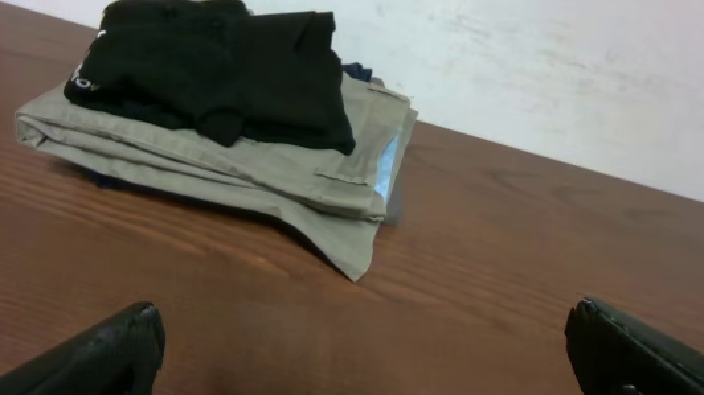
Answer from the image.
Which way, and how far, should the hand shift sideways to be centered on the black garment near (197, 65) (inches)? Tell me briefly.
Looks like 5.1 in to the left.
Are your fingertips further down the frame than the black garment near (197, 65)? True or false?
True.
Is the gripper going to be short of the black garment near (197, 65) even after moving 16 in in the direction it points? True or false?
false
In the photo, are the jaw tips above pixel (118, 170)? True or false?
False.
